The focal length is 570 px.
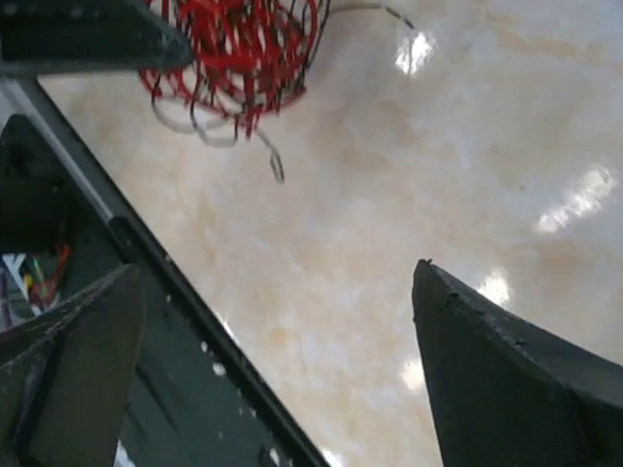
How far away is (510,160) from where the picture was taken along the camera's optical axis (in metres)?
0.283

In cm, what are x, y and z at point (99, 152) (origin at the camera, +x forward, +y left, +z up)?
(43.8, 16.6, 6.4)

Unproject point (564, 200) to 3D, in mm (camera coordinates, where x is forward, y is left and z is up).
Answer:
(271, -119, 16)

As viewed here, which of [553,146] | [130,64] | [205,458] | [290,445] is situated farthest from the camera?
[205,458]

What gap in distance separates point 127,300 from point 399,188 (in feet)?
0.681

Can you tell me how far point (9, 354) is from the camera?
0.086m

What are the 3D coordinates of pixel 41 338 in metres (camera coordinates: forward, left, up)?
(0.093, 0.044, -0.017)

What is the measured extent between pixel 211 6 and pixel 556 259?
0.651 feet

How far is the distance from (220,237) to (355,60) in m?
0.145

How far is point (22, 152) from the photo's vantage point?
47.5 centimetres

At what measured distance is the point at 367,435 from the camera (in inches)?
12.96

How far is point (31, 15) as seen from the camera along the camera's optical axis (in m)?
0.218

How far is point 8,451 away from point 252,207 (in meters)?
0.292

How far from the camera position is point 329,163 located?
335mm

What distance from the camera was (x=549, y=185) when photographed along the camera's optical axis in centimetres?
27.4

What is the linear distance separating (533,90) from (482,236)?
75 millimetres

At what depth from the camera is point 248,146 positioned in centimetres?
36.5

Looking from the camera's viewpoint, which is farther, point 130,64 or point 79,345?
point 130,64

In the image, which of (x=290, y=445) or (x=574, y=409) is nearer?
(x=574, y=409)

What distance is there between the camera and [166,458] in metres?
0.403

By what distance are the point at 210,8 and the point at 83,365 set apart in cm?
19.1

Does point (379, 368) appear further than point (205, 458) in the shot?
No

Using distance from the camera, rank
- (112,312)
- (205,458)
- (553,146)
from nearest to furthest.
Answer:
(112,312), (553,146), (205,458)
